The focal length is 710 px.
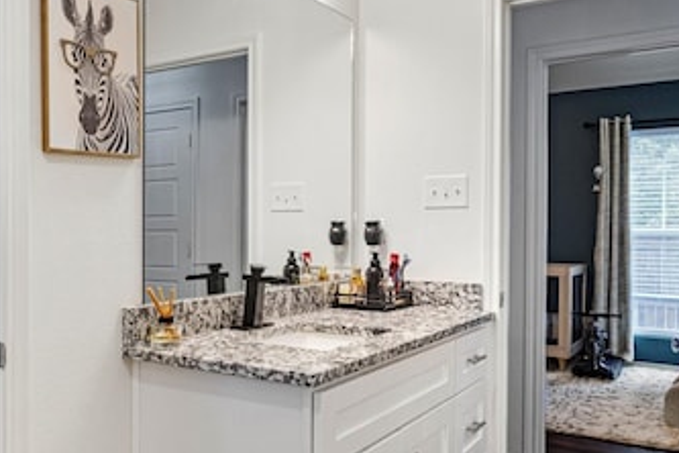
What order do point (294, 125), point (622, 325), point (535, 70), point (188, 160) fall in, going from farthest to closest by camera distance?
1. point (622, 325)
2. point (535, 70)
3. point (294, 125)
4. point (188, 160)

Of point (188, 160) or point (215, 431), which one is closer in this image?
point (215, 431)

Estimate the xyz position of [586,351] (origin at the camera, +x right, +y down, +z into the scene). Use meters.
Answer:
(1.95, 1.02, 6.03)

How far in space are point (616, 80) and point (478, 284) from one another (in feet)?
12.1

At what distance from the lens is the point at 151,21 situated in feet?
6.29

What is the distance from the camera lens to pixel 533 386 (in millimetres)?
3644

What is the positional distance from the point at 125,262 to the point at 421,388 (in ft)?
3.04

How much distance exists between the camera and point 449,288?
9.21ft

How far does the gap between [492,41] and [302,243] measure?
103 cm

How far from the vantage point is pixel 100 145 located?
1.68 meters

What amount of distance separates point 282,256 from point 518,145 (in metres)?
1.56

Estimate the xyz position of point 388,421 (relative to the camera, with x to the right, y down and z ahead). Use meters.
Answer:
(0.12, 0.51, 1.86)

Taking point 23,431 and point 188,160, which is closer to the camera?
point 23,431

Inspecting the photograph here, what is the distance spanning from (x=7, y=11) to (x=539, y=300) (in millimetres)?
2924

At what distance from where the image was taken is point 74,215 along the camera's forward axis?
5.33ft

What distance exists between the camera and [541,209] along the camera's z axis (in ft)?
12.1

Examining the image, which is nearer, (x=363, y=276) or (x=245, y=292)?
(x=245, y=292)

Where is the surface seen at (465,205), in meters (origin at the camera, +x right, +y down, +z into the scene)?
(0.47, -0.08, 2.79)

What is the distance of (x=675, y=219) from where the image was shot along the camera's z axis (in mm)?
6407

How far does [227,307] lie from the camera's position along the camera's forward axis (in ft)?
7.15

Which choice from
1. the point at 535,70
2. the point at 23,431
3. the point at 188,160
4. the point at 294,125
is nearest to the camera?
the point at 23,431

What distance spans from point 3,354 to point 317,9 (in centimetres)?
182

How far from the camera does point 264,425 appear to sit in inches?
61.7
